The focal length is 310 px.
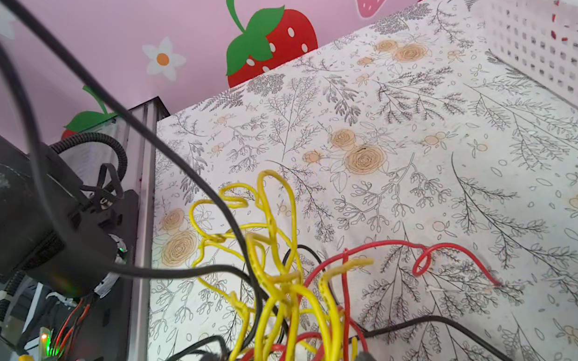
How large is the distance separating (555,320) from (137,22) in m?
0.554

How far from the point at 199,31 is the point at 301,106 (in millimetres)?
221

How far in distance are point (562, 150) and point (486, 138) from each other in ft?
0.177

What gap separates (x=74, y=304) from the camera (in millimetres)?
281

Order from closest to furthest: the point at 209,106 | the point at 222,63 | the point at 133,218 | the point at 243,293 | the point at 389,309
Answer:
the point at 389,309 < the point at 243,293 < the point at 133,218 < the point at 209,106 < the point at 222,63

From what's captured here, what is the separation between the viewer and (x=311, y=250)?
264 millimetres

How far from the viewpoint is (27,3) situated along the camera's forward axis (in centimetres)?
41.8

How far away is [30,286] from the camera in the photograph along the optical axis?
1.072 feet

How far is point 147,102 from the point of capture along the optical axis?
1.770 feet

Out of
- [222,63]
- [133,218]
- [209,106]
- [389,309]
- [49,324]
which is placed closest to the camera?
[389,309]

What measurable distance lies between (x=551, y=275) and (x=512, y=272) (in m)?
0.021

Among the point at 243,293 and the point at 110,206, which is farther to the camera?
the point at 110,206

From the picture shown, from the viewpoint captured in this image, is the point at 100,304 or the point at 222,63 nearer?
the point at 100,304

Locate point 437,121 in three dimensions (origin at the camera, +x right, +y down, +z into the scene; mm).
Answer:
(149, -54, 318)

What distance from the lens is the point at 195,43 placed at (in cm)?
50.1

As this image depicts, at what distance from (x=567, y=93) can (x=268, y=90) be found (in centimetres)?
32.7

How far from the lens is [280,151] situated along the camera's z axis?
0.358 meters

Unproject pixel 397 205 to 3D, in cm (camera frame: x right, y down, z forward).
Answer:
(9.2, 2.0, 26.8)

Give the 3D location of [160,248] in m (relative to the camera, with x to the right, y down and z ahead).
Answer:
(-0.131, 0.065, 0.315)

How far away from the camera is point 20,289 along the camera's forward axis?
32.1cm

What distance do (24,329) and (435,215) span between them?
1.277 ft

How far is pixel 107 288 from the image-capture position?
0.283 m

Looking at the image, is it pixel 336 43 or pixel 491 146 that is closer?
pixel 491 146
